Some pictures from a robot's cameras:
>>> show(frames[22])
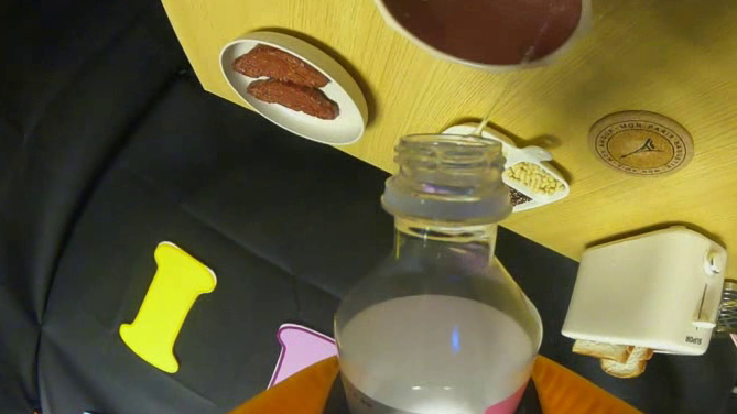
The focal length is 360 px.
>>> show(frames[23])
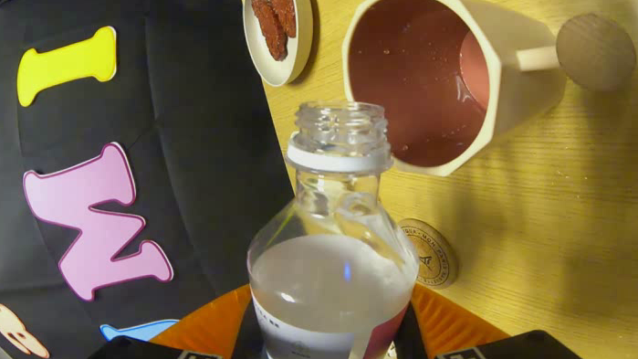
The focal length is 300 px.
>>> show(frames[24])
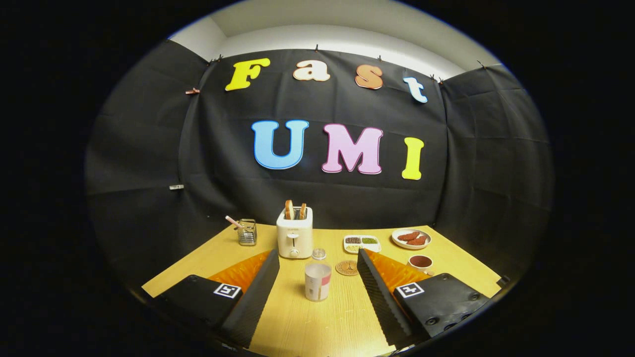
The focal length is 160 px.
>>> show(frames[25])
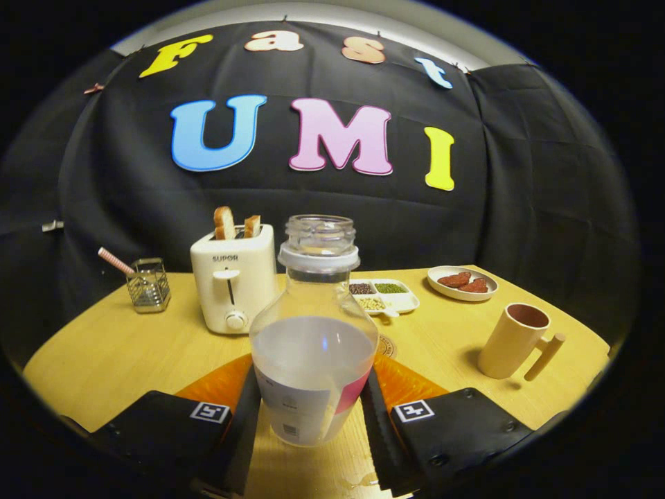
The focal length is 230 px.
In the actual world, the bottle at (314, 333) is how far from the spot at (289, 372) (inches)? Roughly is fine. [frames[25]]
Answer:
Going straight from the bottle at (314, 333) to the spot at (289, 372) covers 1 inch.
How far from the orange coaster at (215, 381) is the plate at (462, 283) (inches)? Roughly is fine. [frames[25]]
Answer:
The direct distance between the plate at (462, 283) and the orange coaster at (215, 381) works out to 24 inches.
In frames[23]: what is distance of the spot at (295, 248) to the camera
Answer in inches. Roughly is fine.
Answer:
Measured from the camera, the spot at (295, 248) is 3 inches away.
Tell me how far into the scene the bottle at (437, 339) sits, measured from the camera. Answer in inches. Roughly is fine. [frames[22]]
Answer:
The camera's distance to the bottle at (437, 339) comes out to 3 inches.
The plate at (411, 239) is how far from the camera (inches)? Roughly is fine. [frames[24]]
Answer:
The plate at (411, 239) sits 25 inches from the camera.
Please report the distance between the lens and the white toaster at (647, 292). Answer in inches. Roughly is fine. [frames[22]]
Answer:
The white toaster at (647, 292) appears at a camera distance of 12 inches.
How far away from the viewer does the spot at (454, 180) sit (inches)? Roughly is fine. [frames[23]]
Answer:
The spot at (454, 180) sits 10 inches from the camera.
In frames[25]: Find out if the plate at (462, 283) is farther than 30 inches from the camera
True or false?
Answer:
False.
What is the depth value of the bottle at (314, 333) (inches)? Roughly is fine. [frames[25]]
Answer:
Relative to the camera, the bottle at (314, 333) sits at a depth of 3 inches.
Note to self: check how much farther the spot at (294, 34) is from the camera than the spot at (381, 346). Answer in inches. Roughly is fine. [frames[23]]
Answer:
The offset in depth of the spot at (294, 34) relative to the spot at (381, 346) is 10 inches.
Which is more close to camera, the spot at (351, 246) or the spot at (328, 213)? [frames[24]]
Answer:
Of the spot at (328, 213) and the spot at (351, 246), the one nearer the lens is the spot at (351, 246).
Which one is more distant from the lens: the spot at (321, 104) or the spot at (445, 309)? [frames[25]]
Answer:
Of the spot at (321, 104) and the spot at (445, 309), the camera is farther from the spot at (321, 104).
